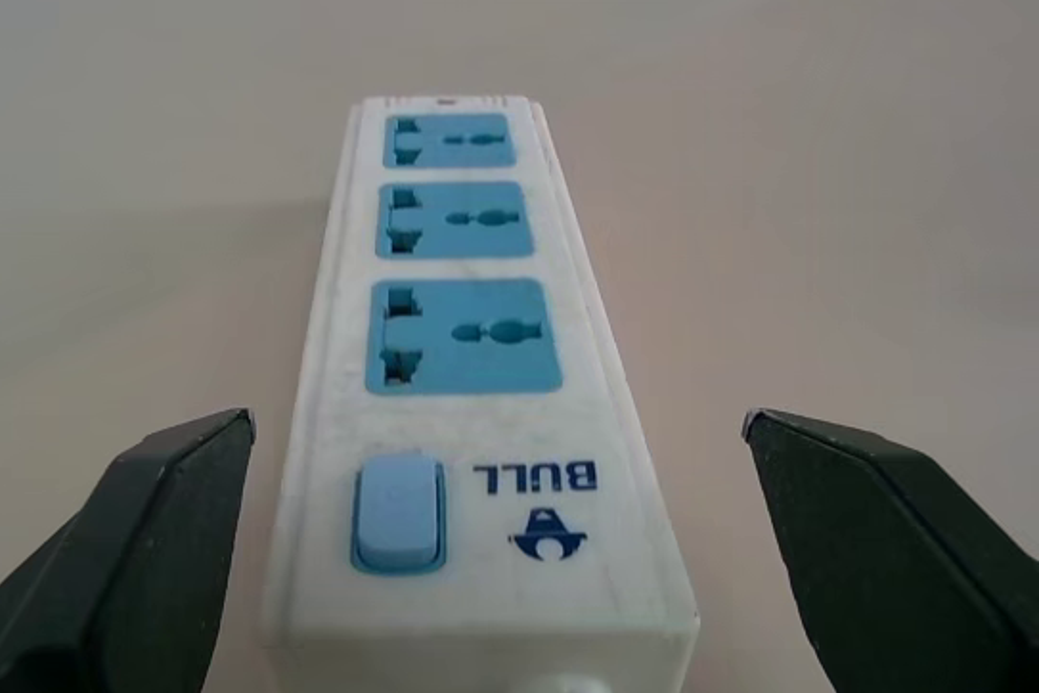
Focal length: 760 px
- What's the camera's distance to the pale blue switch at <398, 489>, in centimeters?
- Approximately 10.6 centimeters.
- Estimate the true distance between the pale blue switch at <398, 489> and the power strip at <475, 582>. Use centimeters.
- Approximately 1.7 centimeters.
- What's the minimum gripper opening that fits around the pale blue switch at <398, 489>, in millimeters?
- Approximately 12 millimeters.
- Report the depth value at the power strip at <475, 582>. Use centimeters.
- Approximately 9.7 centimeters.
